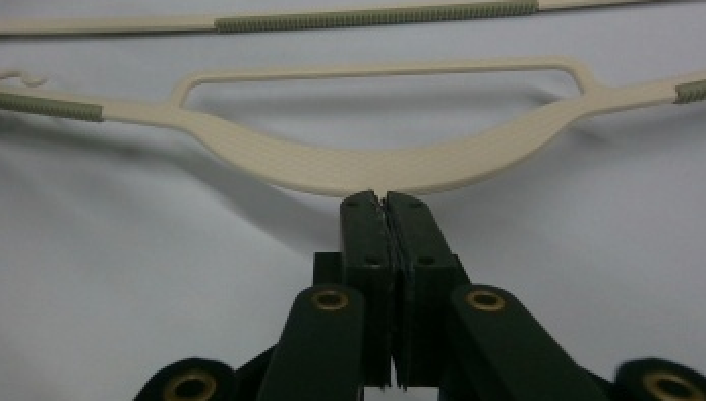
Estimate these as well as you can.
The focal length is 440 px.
Q: what is distance between the spot at pixel (680, 336) and the spot at pixel (226, 312)
(Unit: cm)
A: 13.9 cm
Q: Give an estimate of the distance between the spot at pixel (560, 320) and the spot at pixel (599, 31). (Unit: cm)
A: 13.3 cm
Q: Tell which is farther away: the spot at pixel (257, 9) or the spot at pixel (680, 336).
A: The spot at pixel (257, 9)
